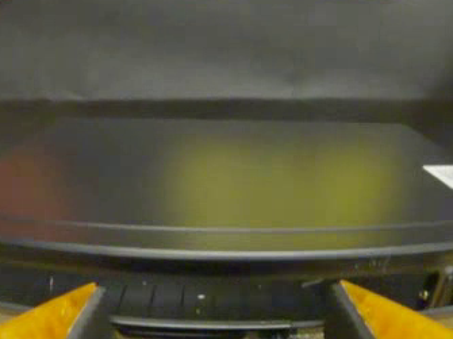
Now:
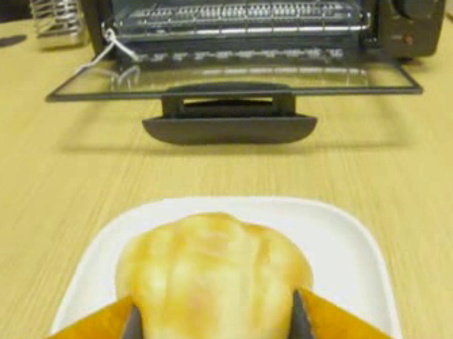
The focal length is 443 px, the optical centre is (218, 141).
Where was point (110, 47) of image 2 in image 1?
out of view
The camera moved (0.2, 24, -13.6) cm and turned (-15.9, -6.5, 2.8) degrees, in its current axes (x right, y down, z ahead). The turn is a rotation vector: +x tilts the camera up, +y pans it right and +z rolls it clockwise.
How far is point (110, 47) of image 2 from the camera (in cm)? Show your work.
Same point in image 1: out of view, so can't triangulate
Depth ≈ 40.0 cm
